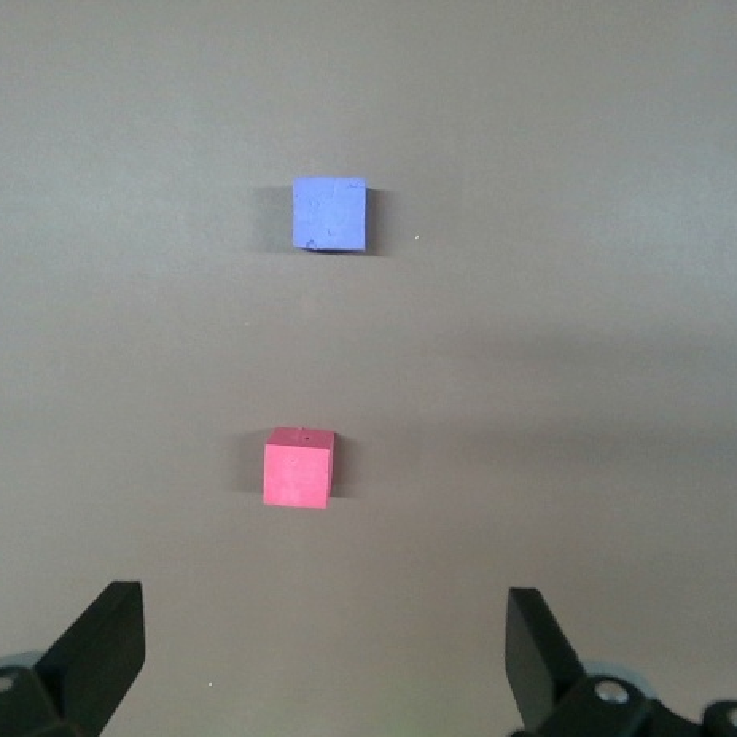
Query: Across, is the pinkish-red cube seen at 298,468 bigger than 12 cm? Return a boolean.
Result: false
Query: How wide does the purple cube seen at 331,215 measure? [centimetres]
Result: Best guess: 6.5 cm.
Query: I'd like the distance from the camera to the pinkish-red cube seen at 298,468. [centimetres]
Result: I'd say 57.3 cm.
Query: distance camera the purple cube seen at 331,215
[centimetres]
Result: Approximately 52.6 cm.
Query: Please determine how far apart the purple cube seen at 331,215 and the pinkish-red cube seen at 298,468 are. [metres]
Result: Best guess: 0.229 m.
